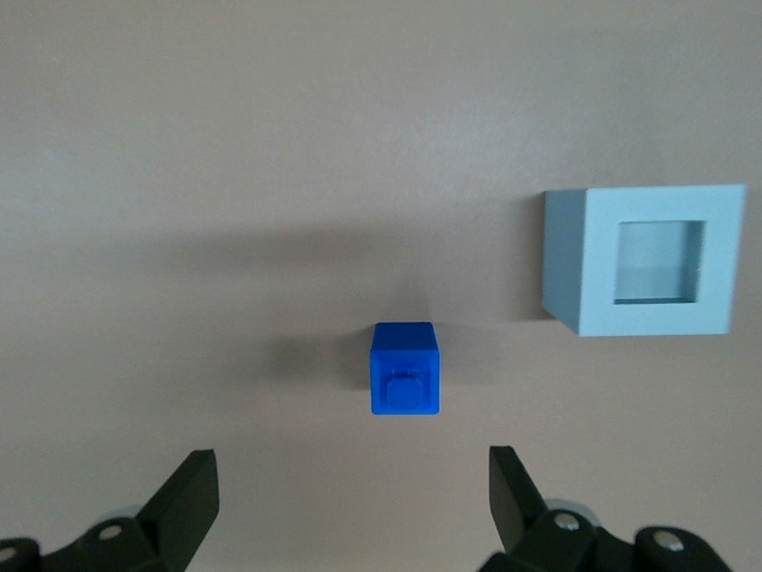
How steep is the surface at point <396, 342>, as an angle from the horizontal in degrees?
90°
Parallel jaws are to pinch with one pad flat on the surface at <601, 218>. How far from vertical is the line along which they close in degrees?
4°
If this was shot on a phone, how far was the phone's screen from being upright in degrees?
79°
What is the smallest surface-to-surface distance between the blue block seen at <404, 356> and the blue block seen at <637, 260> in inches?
3.2 inches
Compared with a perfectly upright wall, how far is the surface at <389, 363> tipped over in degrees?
78°
